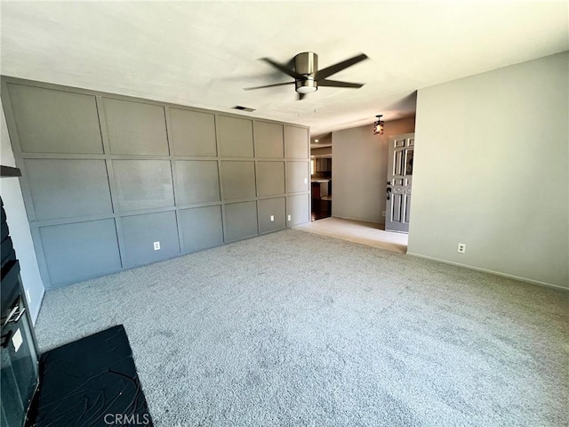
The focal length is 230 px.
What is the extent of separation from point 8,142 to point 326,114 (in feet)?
14.4

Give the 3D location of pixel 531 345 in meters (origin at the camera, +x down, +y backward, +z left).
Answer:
(0.98, -1.69, -1.84)

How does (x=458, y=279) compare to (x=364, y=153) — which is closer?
(x=458, y=279)

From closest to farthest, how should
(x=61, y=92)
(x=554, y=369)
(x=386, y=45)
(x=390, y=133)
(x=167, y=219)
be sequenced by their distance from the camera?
(x=554, y=369) < (x=386, y=45) < (x=61, y=92) < (x=167, y=219) < (x=390, y=133)

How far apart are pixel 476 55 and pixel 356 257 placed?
270cm

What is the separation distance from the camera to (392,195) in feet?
16.4

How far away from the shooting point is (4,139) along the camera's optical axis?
223 centimetres

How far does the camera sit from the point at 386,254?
141 inches

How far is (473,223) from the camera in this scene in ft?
9.71

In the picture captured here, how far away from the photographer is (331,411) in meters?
1.25

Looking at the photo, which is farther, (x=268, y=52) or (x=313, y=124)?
(x=313, y=124)

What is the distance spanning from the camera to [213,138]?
396 cm

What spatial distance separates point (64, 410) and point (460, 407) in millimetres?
2254

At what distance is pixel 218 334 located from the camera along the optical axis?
6.18ft

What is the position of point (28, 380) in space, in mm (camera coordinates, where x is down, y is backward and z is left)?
(1007, -1369, 1549)

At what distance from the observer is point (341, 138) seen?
20.4 ft

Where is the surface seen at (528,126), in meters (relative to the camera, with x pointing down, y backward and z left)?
(-0.95, -2.49, -2.68)

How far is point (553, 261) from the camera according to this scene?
2467mm

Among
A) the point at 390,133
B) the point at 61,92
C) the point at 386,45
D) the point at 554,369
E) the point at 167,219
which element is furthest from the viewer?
the point at 390,133

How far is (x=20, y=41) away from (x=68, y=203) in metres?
1.68

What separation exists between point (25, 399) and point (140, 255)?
2.21 meters

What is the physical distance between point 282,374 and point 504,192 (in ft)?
10.4
